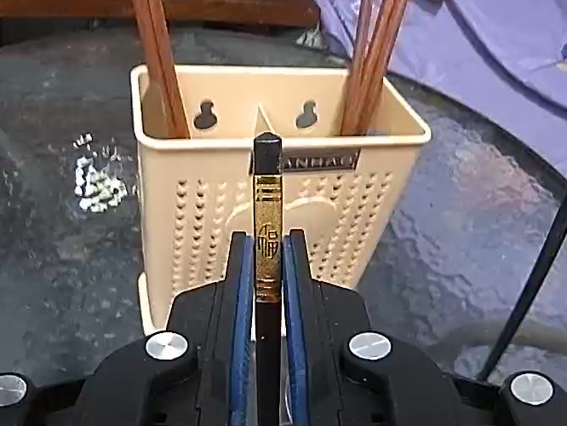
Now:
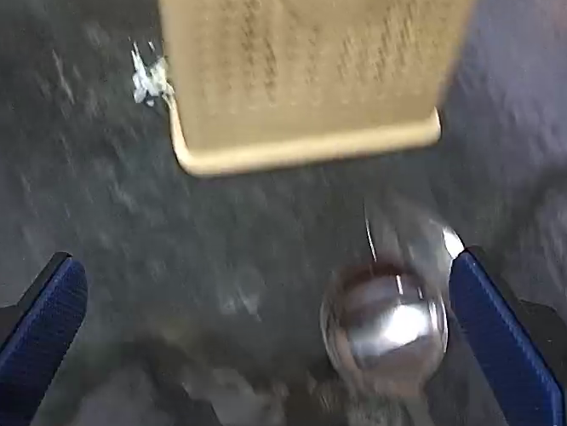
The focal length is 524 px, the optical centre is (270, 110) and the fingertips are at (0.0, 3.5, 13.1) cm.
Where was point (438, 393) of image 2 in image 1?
out of view
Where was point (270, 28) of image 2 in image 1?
[224, 259]
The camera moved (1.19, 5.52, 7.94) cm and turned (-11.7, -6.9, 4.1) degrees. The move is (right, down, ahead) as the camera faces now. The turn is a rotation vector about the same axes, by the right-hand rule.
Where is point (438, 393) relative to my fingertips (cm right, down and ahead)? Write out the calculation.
Match in image 1: out of view, so can't triangulate
Depth by eye ~ 16.5 cm
Right of the camera ~ 6.2 cm
Down from the camera ~ 10.4 cm
Offset = (right, down, depth) - fingertips = (6.2, 10.4, 16.5) - (0.0, 3.5, 13.1) = (6.2, 6.9, 3.4) cm
Would the fingertips close on that exact spot? no
